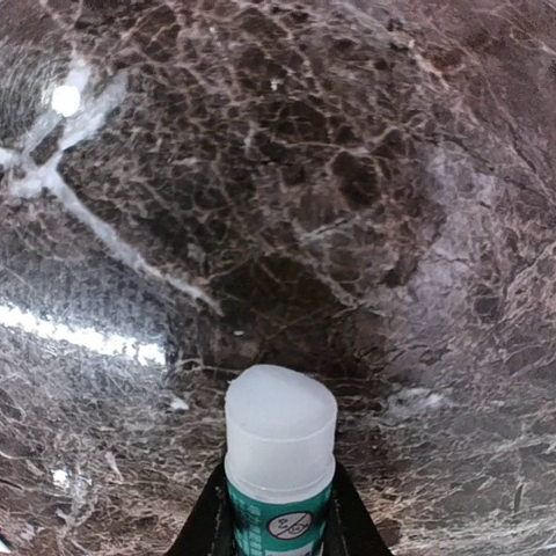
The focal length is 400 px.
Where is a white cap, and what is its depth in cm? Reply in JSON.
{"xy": [280, 411], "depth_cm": 6.7}
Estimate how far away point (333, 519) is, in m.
0.073
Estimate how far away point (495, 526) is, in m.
0.108
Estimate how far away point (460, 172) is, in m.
0.070
